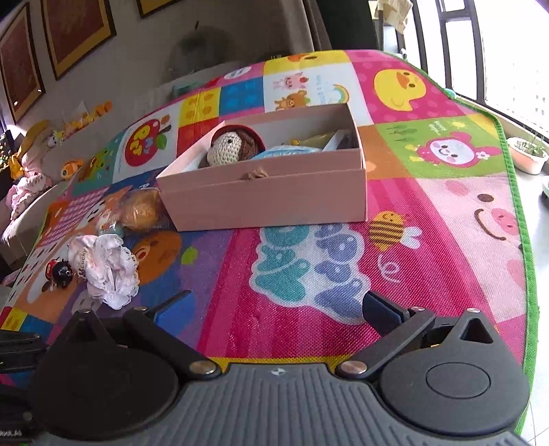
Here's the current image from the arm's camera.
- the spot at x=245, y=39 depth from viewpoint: 41.5in
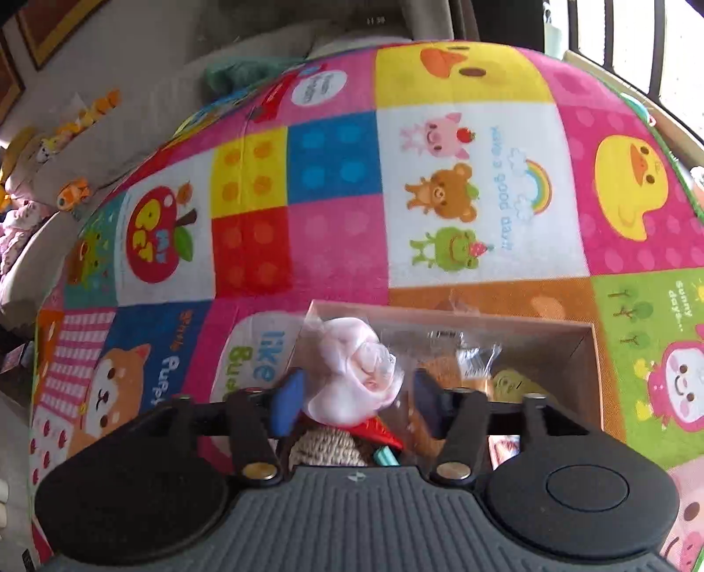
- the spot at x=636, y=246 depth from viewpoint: 9.8in
